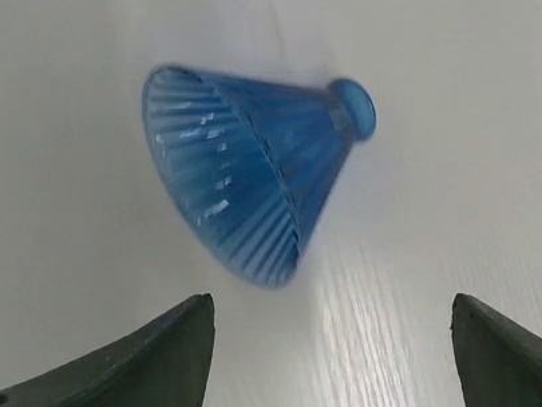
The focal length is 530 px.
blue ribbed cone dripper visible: True
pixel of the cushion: No cushion visible
